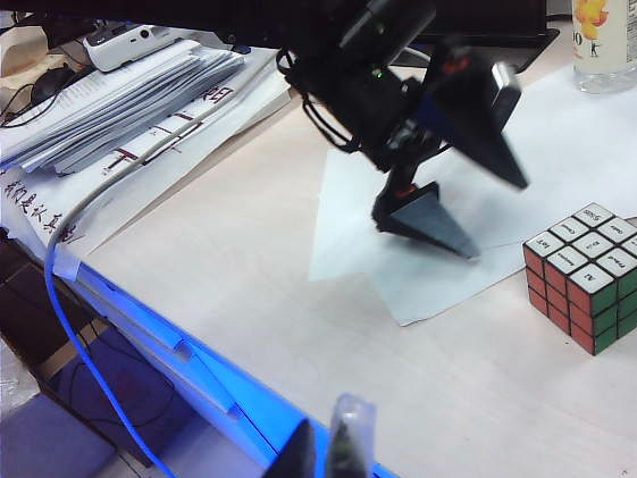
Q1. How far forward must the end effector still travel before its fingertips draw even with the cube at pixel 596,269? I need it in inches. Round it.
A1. 7 inches

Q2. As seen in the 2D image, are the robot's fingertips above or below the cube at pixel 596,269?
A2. below

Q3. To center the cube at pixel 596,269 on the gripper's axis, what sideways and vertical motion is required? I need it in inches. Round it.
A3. right by 5 inches / down by 4 inches

